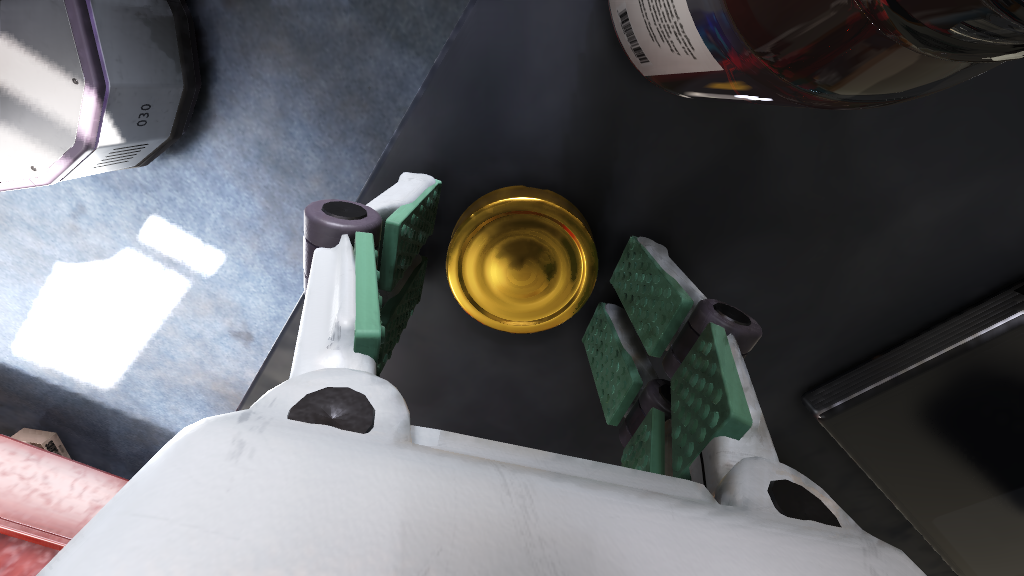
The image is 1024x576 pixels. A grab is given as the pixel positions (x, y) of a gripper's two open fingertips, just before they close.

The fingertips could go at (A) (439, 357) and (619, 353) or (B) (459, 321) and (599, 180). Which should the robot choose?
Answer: B

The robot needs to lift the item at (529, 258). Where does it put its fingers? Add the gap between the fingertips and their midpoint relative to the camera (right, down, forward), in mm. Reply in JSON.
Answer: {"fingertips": [[425, 259], [619, 257]], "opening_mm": 78, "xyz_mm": [4, -12, 145]}

